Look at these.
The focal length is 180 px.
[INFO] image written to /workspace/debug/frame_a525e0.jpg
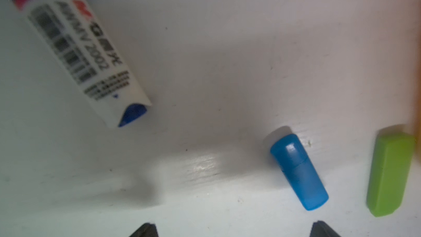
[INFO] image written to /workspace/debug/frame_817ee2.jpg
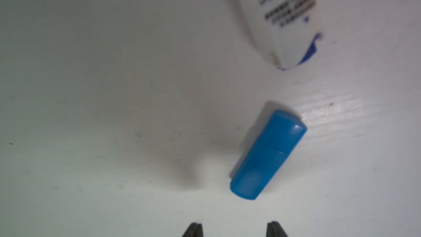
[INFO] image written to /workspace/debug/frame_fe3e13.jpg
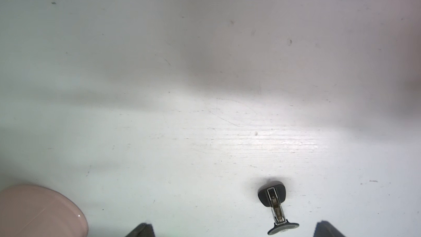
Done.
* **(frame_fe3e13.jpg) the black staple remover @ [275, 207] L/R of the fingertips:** right
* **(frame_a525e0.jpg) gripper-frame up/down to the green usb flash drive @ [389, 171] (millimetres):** 20 up
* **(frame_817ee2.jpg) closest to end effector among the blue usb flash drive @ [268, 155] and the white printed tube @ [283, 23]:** blue usb flash drive
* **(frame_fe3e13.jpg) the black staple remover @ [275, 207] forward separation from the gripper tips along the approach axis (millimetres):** 72
